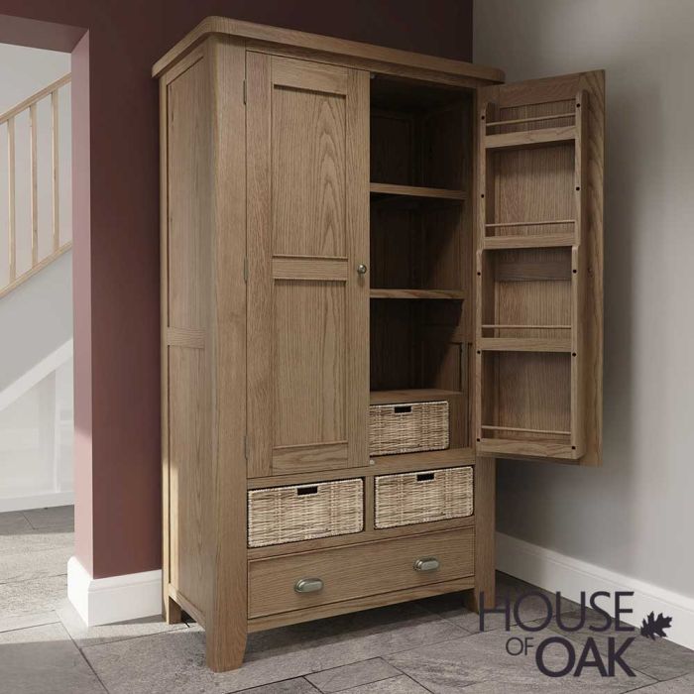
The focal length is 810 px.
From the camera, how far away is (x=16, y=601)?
3.22 metres

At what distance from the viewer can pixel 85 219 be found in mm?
3020

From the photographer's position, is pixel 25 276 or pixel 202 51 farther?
pixel 25 276

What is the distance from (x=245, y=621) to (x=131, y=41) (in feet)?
6.95

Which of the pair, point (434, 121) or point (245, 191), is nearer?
point (245, 191)

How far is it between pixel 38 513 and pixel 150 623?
2.12 meters

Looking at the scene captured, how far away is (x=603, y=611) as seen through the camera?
3.10m

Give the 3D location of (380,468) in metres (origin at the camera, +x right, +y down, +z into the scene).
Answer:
(0.12, 0.43, 2.86)

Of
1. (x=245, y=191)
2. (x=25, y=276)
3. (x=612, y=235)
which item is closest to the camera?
(x=245, y=191)

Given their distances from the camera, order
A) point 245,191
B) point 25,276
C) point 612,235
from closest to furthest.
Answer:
point 245,191 → point 612,235 → point 25,276

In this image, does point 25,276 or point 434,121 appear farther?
point 25,276

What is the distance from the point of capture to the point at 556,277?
294cm

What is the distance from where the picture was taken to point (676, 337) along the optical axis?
112 inches

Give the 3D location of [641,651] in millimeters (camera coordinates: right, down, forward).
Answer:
(1003, 1037, 2746)

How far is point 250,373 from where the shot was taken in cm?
261

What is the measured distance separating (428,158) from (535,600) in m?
1.87

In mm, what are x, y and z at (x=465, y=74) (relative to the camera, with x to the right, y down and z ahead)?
(434, -996, 2957)

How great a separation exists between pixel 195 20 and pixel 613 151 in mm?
1669

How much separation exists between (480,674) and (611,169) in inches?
74.1

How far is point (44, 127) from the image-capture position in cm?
564

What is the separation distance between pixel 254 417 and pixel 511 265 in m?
1.15

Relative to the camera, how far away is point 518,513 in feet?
11.7

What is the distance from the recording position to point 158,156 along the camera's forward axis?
3066 millimetres
